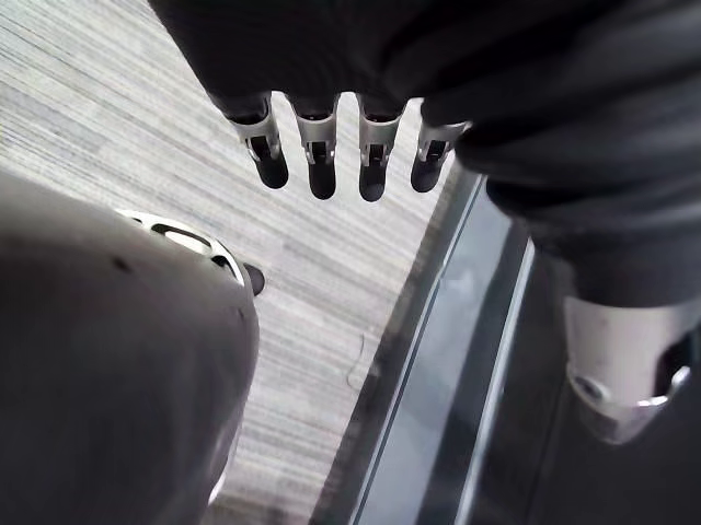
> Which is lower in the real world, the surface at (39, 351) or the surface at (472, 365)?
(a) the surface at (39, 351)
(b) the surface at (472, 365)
b
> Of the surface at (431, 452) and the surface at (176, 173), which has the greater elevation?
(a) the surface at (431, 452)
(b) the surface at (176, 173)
a
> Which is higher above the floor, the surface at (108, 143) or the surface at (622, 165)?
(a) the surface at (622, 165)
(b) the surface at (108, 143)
a
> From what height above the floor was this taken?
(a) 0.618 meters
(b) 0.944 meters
a
